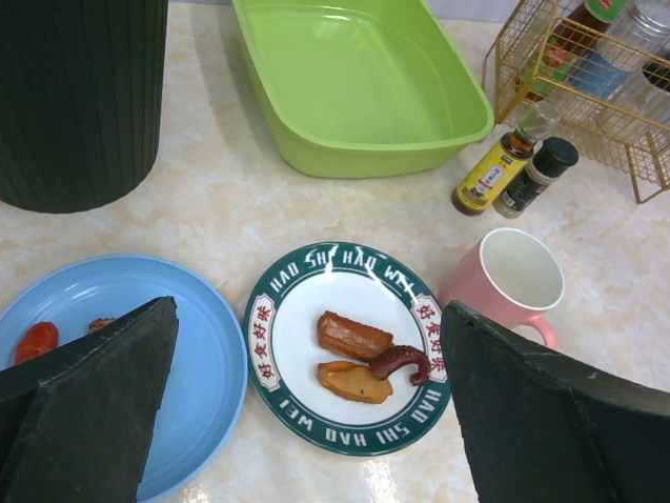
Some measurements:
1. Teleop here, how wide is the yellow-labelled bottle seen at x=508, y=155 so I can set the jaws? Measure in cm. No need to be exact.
My estimate is 4 cm.
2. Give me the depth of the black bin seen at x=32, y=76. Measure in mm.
290 mm from the camera.
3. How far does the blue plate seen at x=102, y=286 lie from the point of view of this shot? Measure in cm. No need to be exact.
About 39 cm from the camera.
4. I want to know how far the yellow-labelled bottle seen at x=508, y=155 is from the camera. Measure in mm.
476 mm or so.
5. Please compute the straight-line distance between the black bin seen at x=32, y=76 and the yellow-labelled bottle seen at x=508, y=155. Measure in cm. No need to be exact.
Roughly 43 cm in a straight line.
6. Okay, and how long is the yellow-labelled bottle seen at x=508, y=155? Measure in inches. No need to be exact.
Estimated 6 in.
